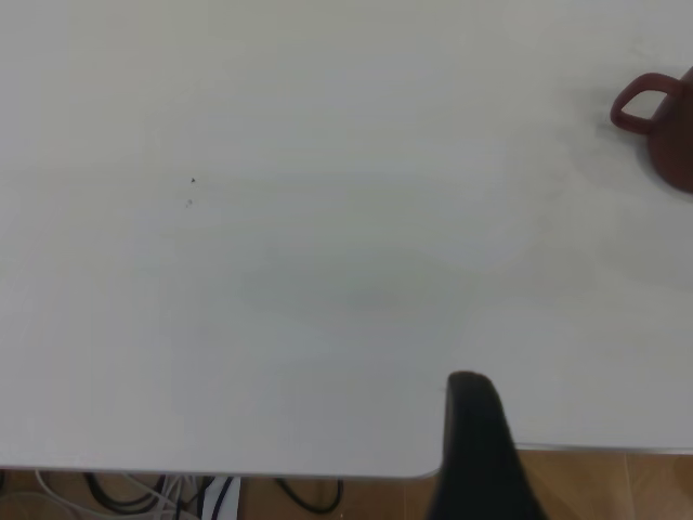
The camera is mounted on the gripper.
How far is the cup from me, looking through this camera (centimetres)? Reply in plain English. 53.9 cm or so.
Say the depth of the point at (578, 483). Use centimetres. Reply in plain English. Roughly 143.9 cm.
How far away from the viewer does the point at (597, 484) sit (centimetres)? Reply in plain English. Its depth is about 143.8 cm.
